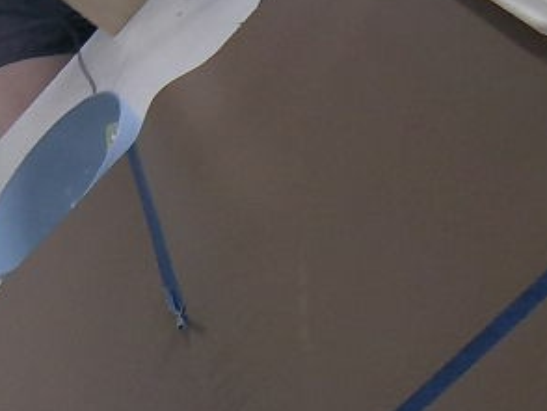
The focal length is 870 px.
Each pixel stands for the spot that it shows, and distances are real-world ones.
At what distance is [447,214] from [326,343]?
3.10 inches

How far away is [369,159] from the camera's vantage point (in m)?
0.443

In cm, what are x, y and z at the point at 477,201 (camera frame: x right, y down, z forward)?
(8.7, -0.2, 36.5)

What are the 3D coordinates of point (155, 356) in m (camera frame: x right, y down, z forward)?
(-0.065, 0.083, 0.485)

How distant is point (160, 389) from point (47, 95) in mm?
931

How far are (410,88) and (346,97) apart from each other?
5.1 centimetres

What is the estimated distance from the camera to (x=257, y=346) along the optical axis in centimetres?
42.1

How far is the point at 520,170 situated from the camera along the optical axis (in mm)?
356

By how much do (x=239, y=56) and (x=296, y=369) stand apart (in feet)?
1.000

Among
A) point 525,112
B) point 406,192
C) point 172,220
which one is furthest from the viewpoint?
point 172,220

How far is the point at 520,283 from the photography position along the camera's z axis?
1.051 feet

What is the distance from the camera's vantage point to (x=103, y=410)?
0.492 meters

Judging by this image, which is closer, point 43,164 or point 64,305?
point 64,305

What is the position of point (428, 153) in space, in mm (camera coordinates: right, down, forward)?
(73, -25, 409)

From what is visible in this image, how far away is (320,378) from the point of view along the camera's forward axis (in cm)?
37.3

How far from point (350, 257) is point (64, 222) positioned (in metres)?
0.344

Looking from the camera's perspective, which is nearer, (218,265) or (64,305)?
(218,265)

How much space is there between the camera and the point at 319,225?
0.441 meters

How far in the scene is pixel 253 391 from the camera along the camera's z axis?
15.86 inches

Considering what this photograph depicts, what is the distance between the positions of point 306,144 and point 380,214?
0.101m

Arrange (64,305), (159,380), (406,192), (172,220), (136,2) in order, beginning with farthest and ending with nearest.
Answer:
(136,2)
(64,305)
(172,220)
(159,380)
(406,192)

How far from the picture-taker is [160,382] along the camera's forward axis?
46.5 centimetres

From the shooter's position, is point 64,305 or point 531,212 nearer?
point 531,212
